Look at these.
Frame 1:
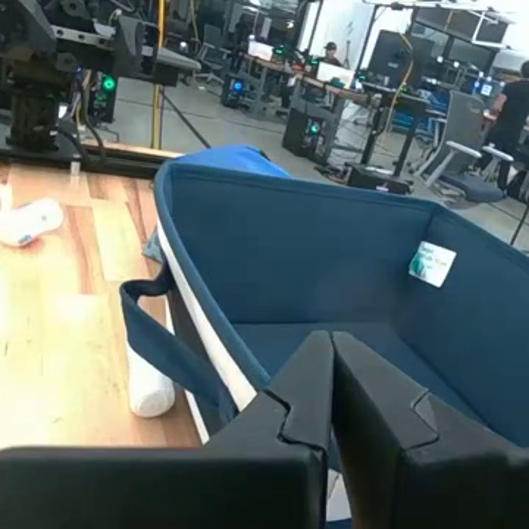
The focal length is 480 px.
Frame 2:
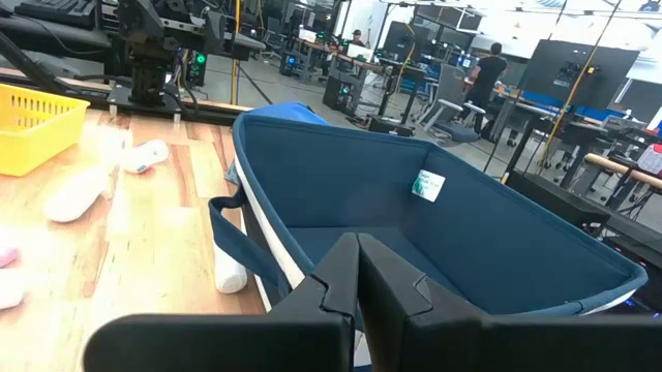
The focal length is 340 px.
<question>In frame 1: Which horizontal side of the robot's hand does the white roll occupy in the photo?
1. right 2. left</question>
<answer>2</answer>
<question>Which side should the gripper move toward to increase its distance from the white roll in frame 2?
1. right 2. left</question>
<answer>1</answer>
